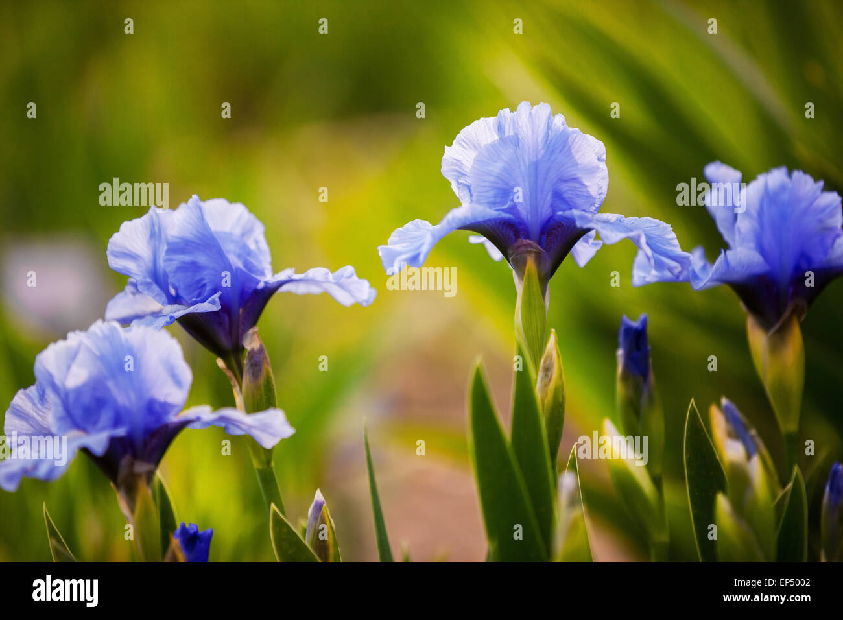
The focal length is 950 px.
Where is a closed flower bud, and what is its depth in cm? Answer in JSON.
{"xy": [745, 481], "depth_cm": 25.9}
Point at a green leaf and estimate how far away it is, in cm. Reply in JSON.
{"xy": [534, 449], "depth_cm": 26.1}
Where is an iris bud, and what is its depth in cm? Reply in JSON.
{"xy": [551, 395], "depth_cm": 27.3}
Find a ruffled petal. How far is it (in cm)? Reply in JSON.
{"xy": [528, 167], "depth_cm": 27.3}
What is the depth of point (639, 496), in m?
0.274
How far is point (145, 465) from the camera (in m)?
0.256
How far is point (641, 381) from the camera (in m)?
0.292
